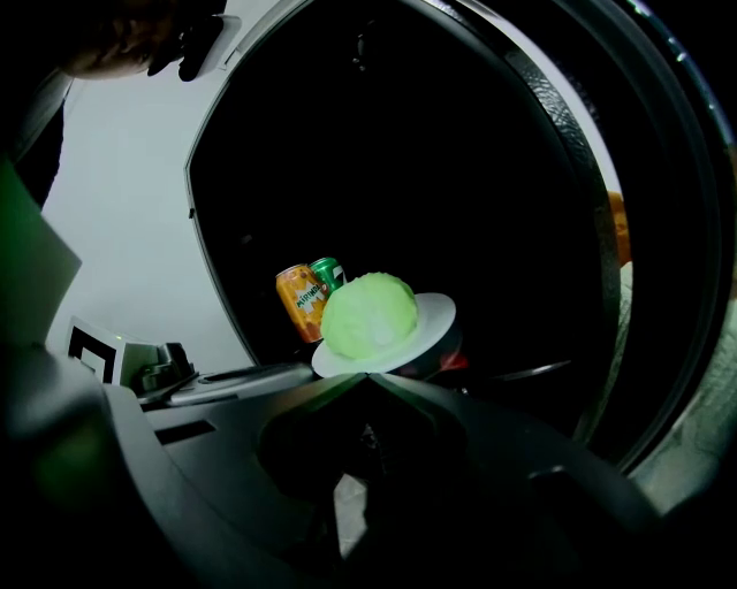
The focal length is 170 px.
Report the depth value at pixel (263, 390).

5.0 inches

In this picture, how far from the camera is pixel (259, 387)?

5.0 inches

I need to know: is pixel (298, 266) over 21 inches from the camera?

no

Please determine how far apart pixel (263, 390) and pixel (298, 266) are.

6.7 inches

